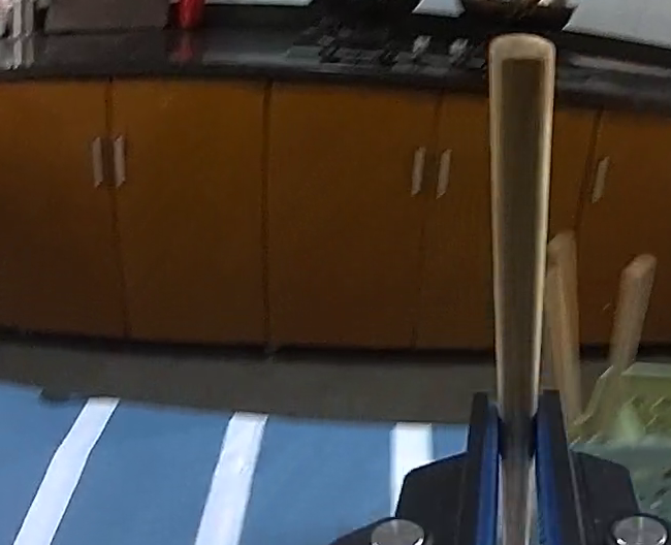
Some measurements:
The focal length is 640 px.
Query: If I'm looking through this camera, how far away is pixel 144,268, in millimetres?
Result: About 1555 millimetres.
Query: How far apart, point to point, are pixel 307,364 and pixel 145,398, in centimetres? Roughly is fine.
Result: About 44 centimetres.
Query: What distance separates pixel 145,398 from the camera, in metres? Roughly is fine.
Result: About 1.50 metres.
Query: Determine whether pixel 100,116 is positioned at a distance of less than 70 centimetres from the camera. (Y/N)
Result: N.
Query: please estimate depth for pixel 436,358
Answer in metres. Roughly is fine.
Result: About 1.69 metres.
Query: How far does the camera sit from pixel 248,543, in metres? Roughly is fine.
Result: About 0.39 metres.
